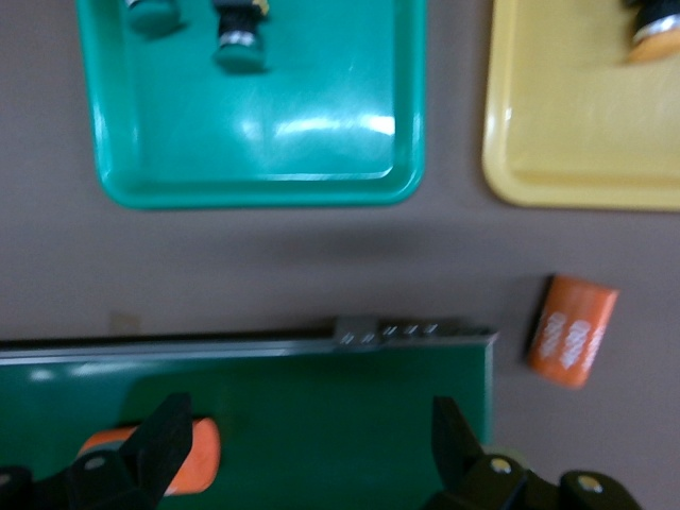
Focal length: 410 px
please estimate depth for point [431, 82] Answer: 31.8 centimeters from the camera.
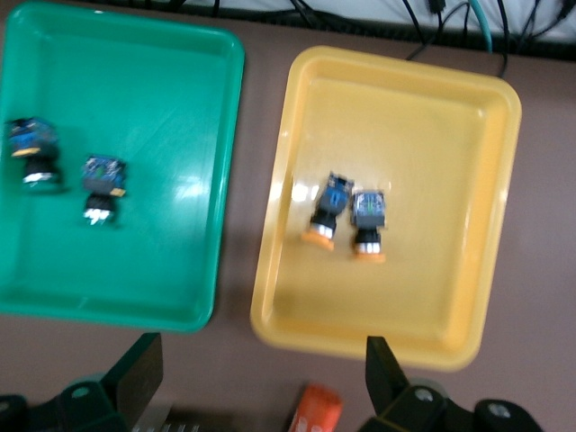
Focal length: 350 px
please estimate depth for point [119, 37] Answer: 39.0 centimeters from the camera.
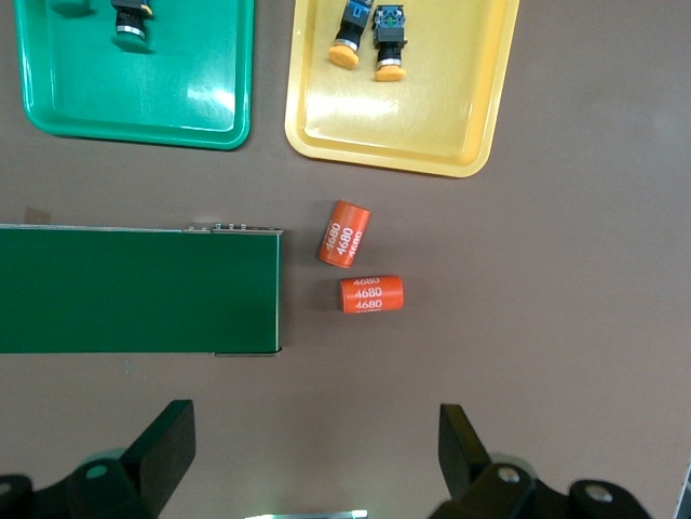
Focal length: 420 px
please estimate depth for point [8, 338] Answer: 47.9 centimeters from the camera.
